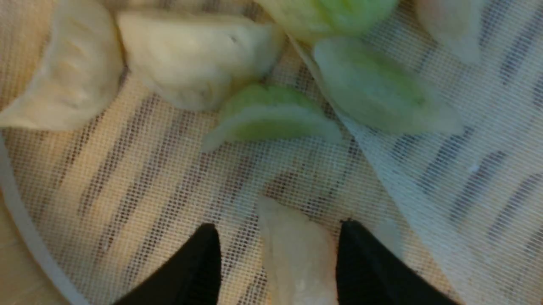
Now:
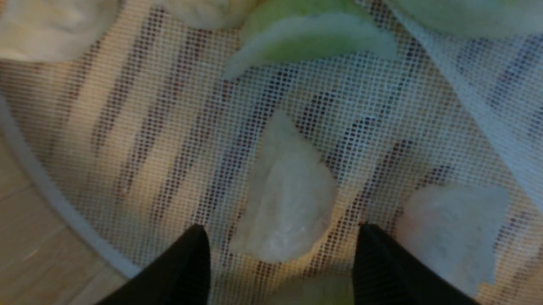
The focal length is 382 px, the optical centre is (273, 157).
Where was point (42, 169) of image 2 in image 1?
[32, 225]
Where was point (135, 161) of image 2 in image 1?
[118, 221]
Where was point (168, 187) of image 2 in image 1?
[145, 246]
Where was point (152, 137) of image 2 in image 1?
[136, 199]
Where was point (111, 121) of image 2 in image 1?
[100, 184]
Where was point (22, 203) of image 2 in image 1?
[10, 254]
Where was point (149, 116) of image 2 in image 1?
[135, 180]
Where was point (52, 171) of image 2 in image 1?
[41, 227]
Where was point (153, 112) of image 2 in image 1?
[139, 177]
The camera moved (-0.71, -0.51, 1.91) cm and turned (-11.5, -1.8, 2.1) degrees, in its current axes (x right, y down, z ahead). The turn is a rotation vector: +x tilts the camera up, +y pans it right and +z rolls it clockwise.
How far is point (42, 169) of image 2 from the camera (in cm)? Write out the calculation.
Match in image 1: (32, 225)
Lens distortion: small
With the camera's turn undone = (32, 225) rotated by (11.5, 1.8, -2.1) degrees = (54, 155)
Shift in y = 155 - 169 = -14 px
Pixels from centre = 155 - 157 = -2 px
Depth = (focal length * move down - pixels from centre * move ahead) / shift = (382 * (-0.51) - (-2) * 1.91) / (-14) = (-194.82 - (-3.82)) / (-14) = -191 / (-14) = 13.6 cm
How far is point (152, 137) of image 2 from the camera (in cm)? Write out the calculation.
Match in image 1: (136, 199)
Lens distortion: small
With the camera's turn undone = (136, 199) rotated by (11.5, 1.8, -2.1) degrees = (150, 127)
Shift in y = 127 - 137 = -10 px
Pixels from centre = 127 - 157 = -30 px
Depth = (focal length * move down - pixels from centre * move ahead) / shift = (382 * (-0.51) - (-30) * 1.91) / (-10) = (-194.82 - (-57.3)) / (-10) = -137.52 / (-10) = 13.8 cm
